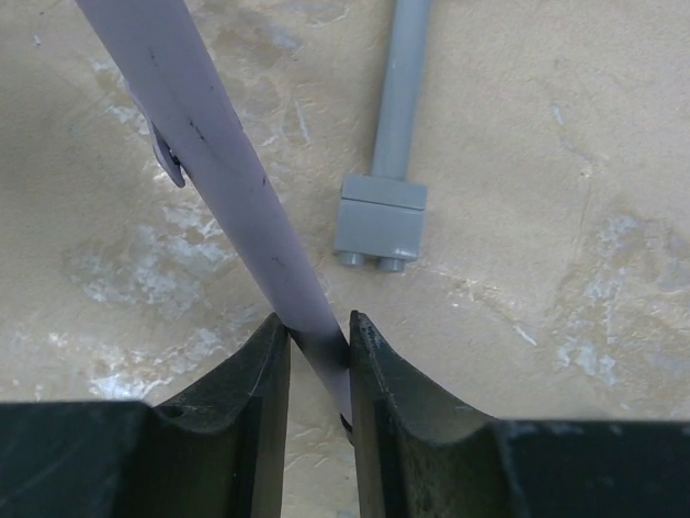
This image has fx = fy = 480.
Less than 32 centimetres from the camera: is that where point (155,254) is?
yes
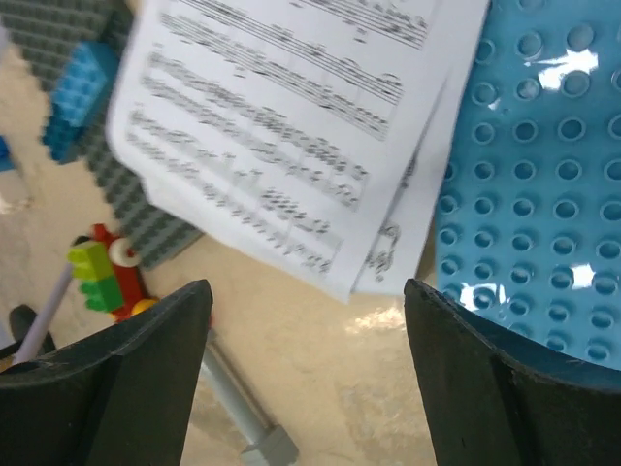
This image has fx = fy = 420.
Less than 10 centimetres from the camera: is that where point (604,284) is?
no
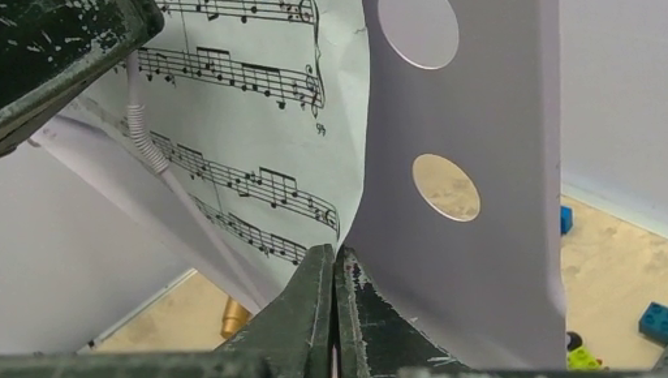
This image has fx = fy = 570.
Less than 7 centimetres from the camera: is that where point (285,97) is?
no
